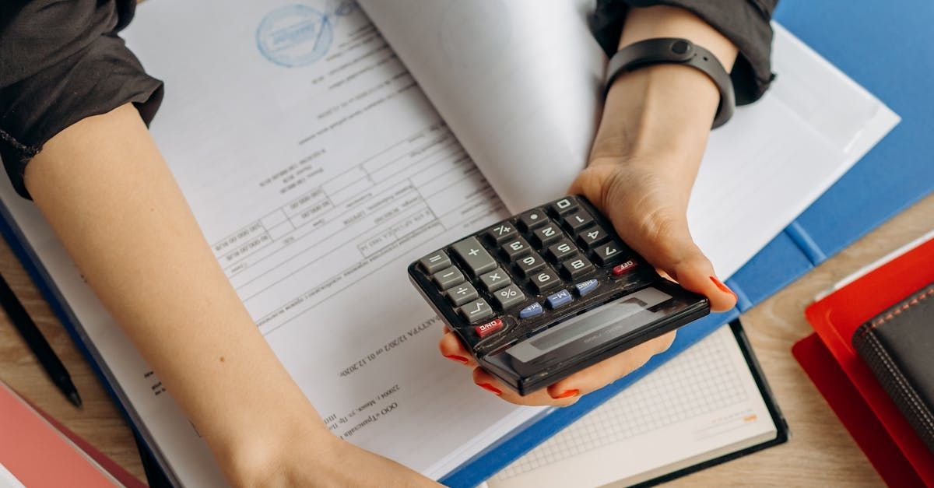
### Distance of the calculator display screen seen at (593, 326) from the lens? Use m. Return JSON.
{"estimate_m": 0.513}

### Find the depth of the surface at (376, 303). Use m. Return JSON.
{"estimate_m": 0.597}

### How far does the black calculator seen at (551, 294) lie from the point of view of this shot? Use m. Return JSON.
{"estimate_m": 0.540}

### How far would I have to move to get from the calculator display screen seen at (593, 326) to the surface at (274, 401) in a straight line? Use m. Return JSON.
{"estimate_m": 0.166}

### How far would I have to move to get from the surface at (376, 303) to the black calculator seen at (551, 294) in a straight line? Use m. Return JSON.
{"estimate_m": 0.108}

### In terms of distance from the camera, by what margin does the surface at (420, 143) exceed the surface at (229, 349)? Use m. Return JSON.
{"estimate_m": 0.089}

